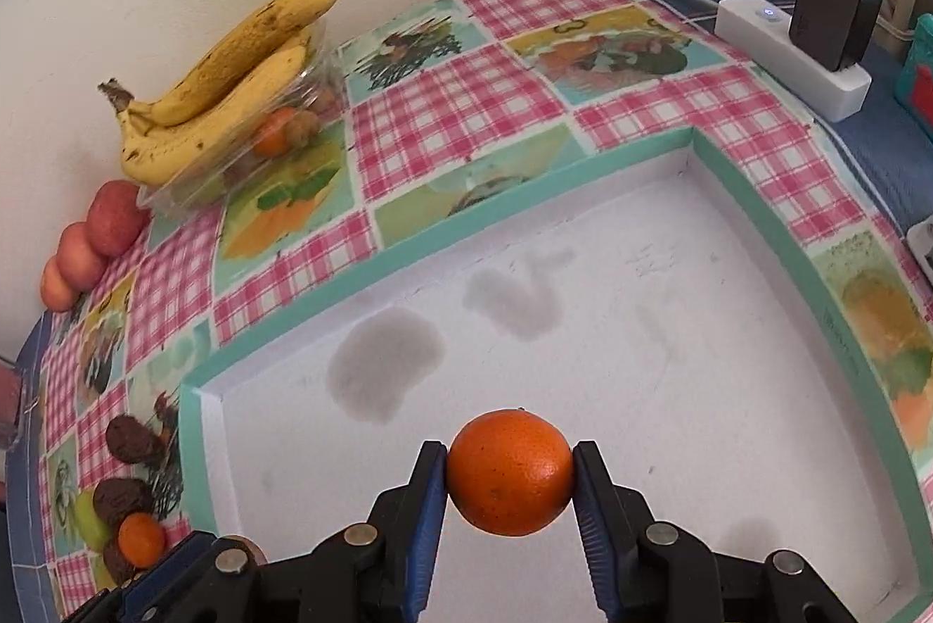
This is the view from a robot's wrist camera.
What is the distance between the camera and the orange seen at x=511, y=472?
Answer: 0.102 m
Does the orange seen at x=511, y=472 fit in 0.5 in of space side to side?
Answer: nope
